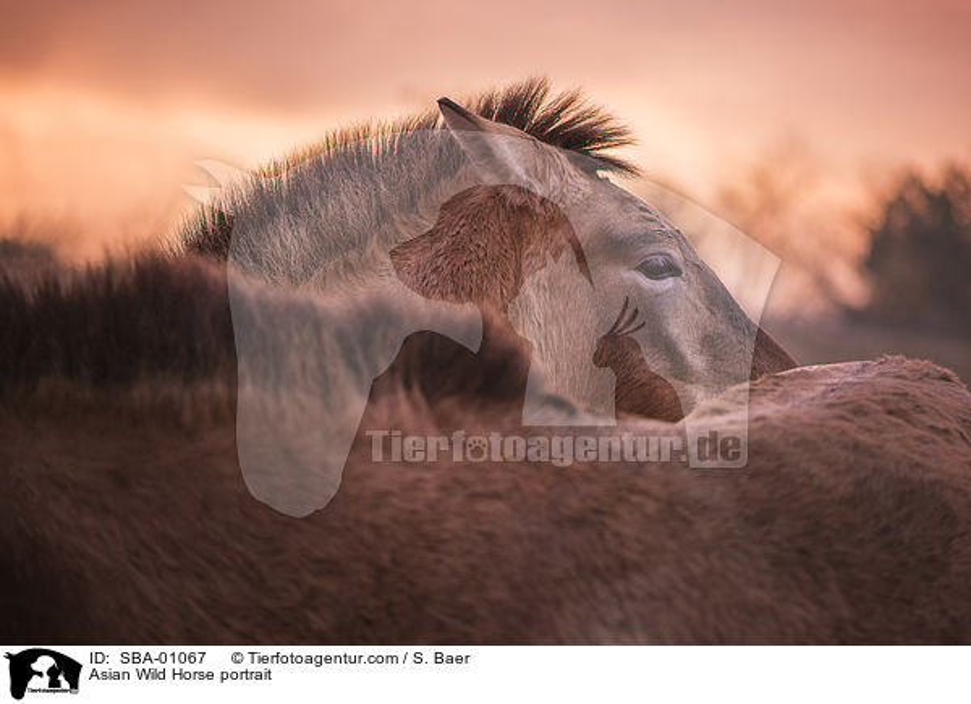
Query: Let me know the depth of the horse at (x=455, y=271). Measure in meters.
Result: 1.81
Query: Tell me the distance from the viewpoint to the surface at (x=29, y=568). Measure in meters.
Result: 1.17
Query: Between the surface at (x=520, y=295) and the surface at (x=832, y=444), which is nearer the lens?
Result: surface at (x=832, y=444)
Query: Need depth of the surface at (x=447, y=220) from the camera. Measure in meters.
Result: 1.85
Query: Length of the straight line joining the surface at (x=520, y=295) and the horse at (x=455, y=271)? Measure in meters.
Result: 0.11
